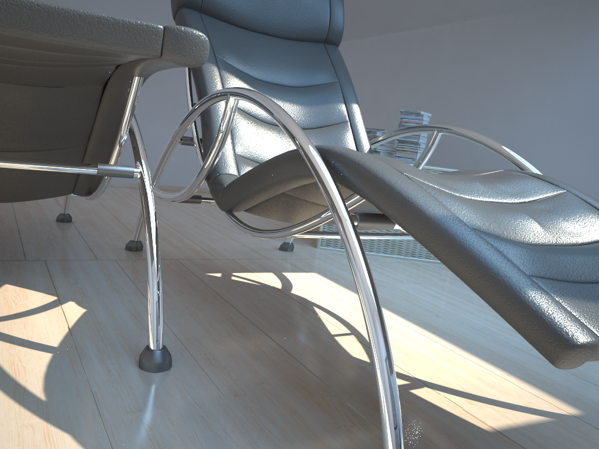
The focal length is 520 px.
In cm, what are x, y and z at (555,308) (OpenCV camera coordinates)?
(35, 11, 70)

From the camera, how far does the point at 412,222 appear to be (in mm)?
857

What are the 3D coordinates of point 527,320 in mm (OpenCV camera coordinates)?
(306, 129, 696)

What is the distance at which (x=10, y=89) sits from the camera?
116 centimetres

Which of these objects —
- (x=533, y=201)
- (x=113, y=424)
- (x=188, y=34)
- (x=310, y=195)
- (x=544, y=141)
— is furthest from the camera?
(x=544, y=141)

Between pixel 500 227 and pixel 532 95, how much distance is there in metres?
2.50

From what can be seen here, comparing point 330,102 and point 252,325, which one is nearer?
point 252,325

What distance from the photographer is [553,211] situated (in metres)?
1.14

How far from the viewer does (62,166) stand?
123cm

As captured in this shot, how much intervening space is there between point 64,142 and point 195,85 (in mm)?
521

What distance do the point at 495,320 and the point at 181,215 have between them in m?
2.05

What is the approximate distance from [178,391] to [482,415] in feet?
2.20

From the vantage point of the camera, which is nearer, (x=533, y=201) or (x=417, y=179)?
(x=417, y=179)

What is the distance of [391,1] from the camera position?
380cm

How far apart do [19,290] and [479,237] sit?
1.37 m

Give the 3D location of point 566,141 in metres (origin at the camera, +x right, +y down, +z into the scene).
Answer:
(1.49, -0.47, 2.90)

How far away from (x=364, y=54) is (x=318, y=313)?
3319 millimetres

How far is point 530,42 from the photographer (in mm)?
3107

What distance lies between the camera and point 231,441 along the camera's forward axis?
3.09 feet

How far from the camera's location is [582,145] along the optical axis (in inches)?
111

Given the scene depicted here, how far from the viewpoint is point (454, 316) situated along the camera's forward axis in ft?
6.18

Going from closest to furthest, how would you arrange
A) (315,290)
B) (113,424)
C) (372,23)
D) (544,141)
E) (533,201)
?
(113,424), (533,201), (315,290), (544,141), (372,23)

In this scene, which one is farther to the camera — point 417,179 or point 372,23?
point 372,23
